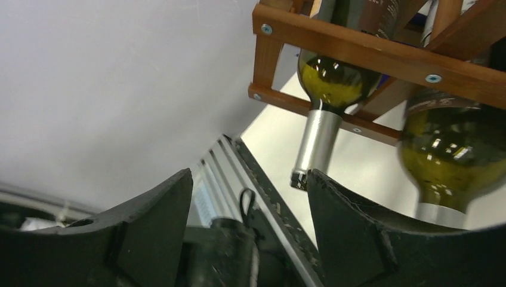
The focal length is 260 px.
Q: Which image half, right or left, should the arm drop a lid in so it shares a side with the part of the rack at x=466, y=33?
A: right
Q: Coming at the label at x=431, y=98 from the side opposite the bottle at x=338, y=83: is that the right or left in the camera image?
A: right
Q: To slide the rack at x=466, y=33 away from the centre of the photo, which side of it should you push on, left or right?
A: left
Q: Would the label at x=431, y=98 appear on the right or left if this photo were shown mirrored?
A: left
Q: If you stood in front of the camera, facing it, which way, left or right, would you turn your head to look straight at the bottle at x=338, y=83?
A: left
